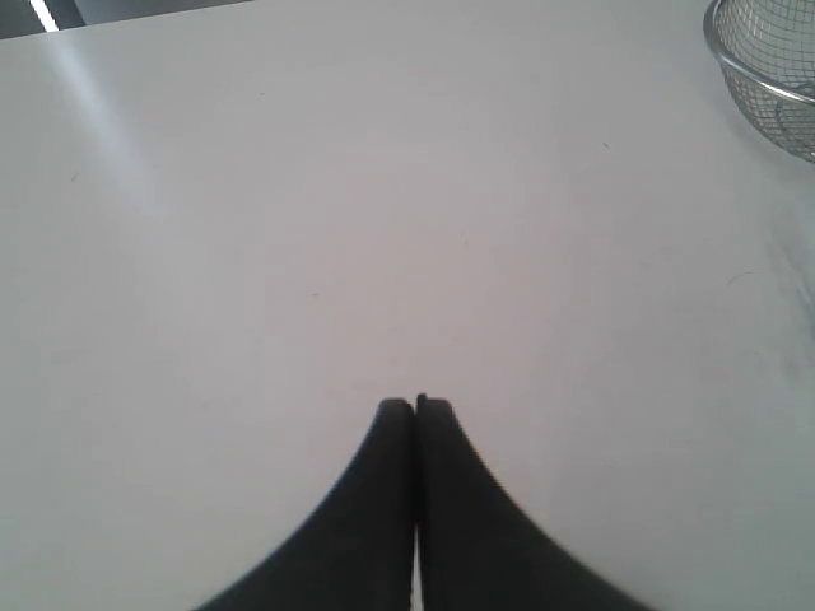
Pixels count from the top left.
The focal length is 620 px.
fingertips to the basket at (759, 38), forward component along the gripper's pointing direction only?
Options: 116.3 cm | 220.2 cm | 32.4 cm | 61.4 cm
32.4 cm
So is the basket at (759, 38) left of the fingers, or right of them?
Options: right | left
right
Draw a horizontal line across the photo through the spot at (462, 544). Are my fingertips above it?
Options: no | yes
yes
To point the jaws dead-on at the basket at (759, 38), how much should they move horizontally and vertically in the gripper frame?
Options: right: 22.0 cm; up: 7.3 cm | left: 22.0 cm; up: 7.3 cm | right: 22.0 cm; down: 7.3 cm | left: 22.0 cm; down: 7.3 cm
right: 22.0 cm; up: 7.3 cm
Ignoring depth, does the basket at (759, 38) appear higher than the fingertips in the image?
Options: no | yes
yes
